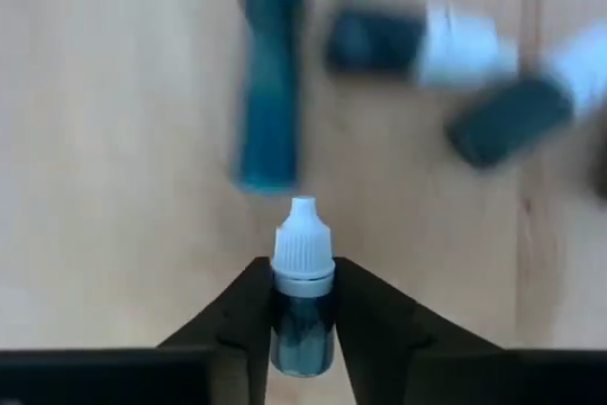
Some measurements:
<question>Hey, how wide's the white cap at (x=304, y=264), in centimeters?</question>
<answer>1.4 centimeters</answer>
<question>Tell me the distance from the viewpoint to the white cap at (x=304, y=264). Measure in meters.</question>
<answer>0.087 meters</answer>
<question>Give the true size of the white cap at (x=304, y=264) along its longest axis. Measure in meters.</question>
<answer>0.024 meters</answer>
